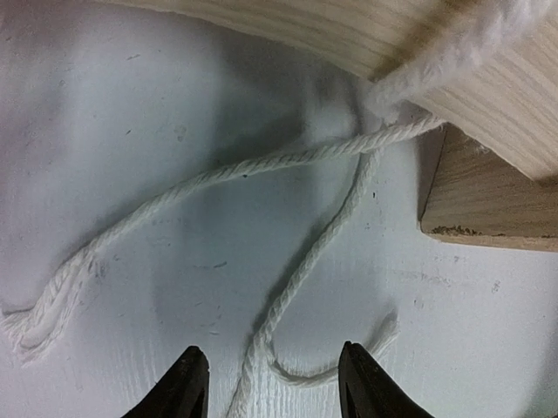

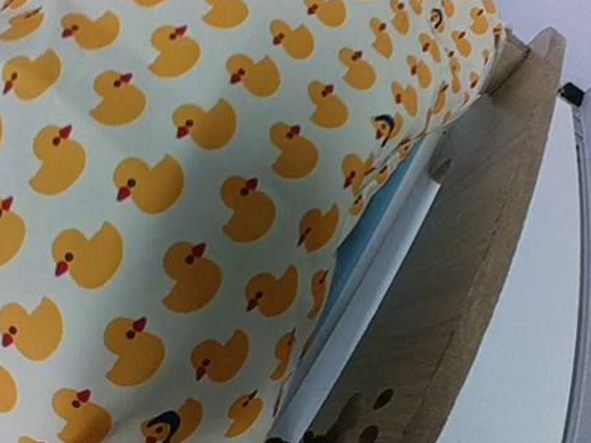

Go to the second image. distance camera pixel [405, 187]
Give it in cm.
32.3

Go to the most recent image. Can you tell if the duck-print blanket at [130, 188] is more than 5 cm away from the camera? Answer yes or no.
yes

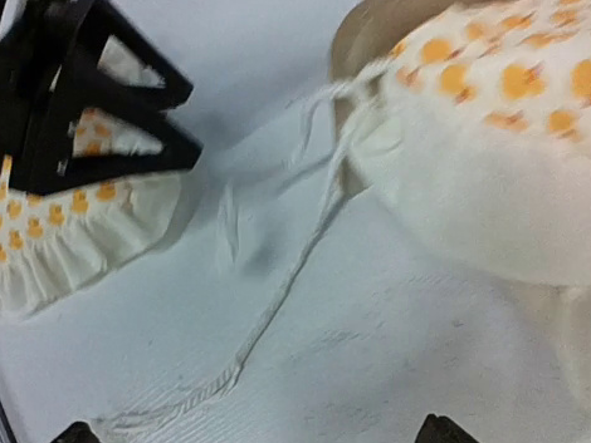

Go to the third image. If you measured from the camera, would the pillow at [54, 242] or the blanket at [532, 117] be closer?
blanket

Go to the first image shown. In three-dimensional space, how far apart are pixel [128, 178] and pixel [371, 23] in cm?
12.4

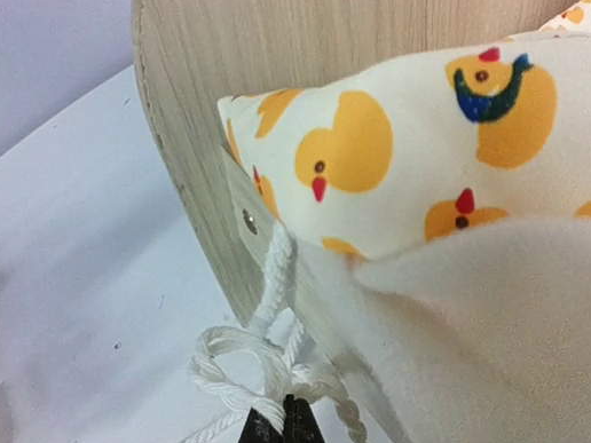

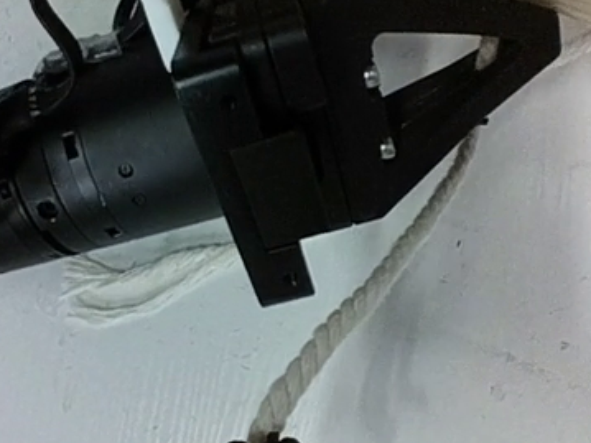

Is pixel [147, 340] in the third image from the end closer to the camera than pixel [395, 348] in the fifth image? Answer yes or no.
no

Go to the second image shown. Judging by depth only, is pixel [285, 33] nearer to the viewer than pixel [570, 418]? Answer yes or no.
yes

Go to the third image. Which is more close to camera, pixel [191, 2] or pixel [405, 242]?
pixel [405, 242]

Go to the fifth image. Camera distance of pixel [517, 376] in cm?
19.5

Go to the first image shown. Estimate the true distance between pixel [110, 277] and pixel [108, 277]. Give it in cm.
0.1

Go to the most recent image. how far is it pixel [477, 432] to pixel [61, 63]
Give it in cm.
18.7

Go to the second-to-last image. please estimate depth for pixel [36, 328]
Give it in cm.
22.4

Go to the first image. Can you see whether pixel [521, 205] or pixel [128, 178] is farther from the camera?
pixel [128, 178]

